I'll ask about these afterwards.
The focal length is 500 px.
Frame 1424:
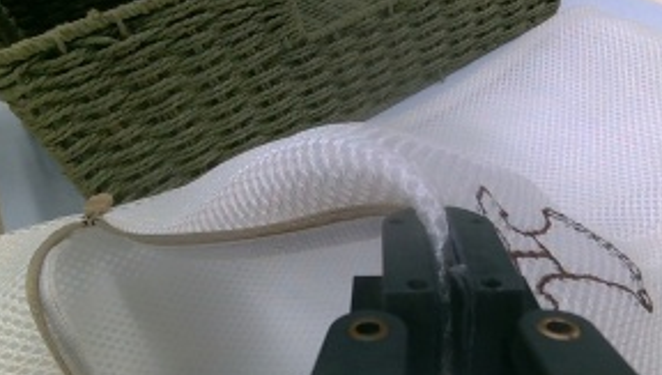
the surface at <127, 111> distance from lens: 28 centimetres
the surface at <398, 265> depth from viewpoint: 9 centimetres
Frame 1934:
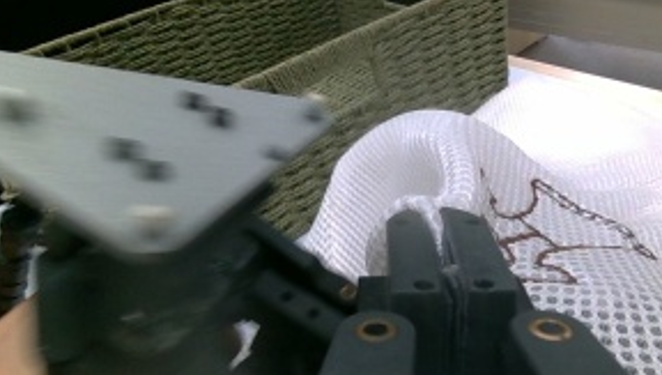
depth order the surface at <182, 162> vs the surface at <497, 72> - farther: the surface at <497, 72>
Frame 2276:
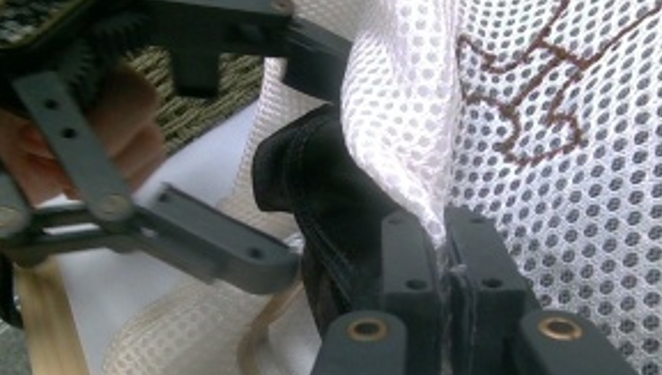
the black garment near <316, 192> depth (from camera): 14 centimetres
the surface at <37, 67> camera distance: 14 centimetres
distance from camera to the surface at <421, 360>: 8 centimetres
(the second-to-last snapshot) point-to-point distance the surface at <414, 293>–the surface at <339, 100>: 29 centimetres
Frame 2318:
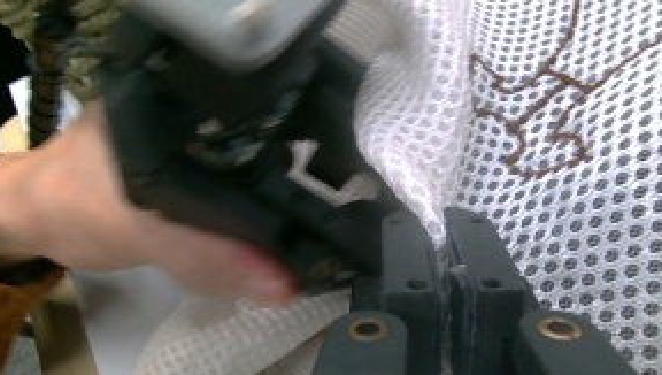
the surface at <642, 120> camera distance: 15 centimetres
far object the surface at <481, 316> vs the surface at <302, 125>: the surface at <302, 125>
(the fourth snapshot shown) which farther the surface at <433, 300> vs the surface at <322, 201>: the surface at <322, 201>
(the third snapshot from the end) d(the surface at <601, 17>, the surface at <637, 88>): 122 centimetres
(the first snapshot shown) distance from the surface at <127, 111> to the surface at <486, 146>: 21 centimetres
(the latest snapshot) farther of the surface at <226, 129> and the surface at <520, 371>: the surface at <226, 129>
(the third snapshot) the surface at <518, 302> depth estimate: 7 centimetres
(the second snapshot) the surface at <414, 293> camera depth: 8 centimetres
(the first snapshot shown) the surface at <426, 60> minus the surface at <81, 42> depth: 10 centimetres
